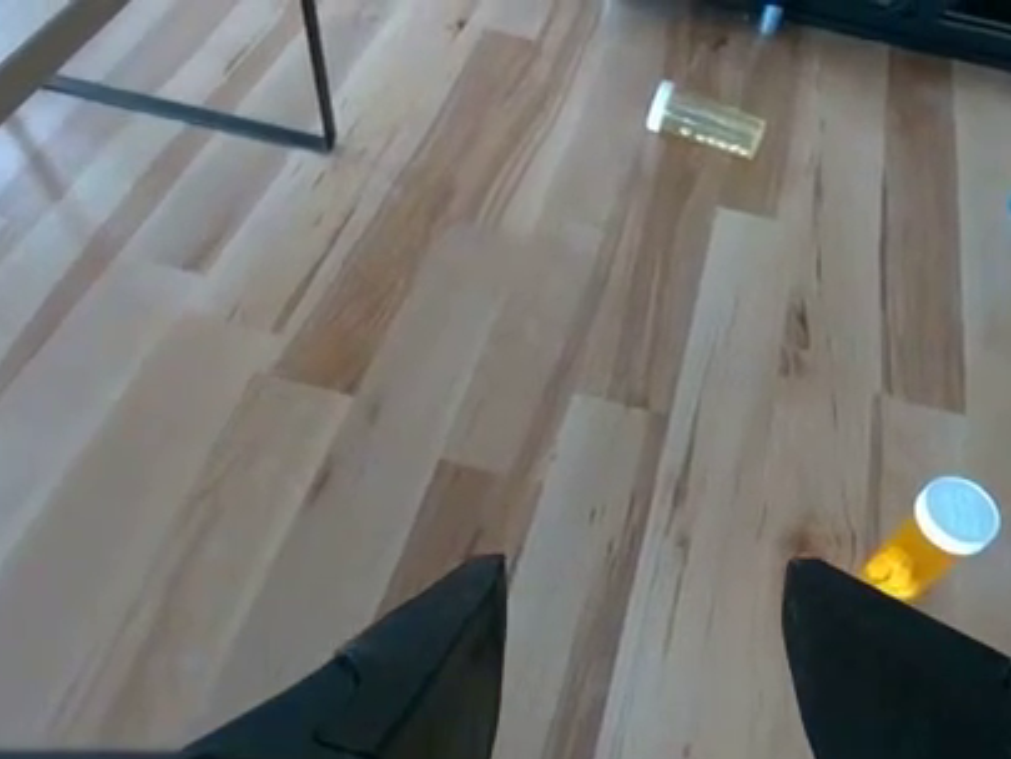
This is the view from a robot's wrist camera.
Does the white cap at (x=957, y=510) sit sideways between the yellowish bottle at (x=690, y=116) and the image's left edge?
no
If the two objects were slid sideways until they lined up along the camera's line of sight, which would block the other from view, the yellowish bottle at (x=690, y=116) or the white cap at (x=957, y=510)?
the white cap
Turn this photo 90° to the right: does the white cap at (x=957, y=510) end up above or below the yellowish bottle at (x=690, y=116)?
below
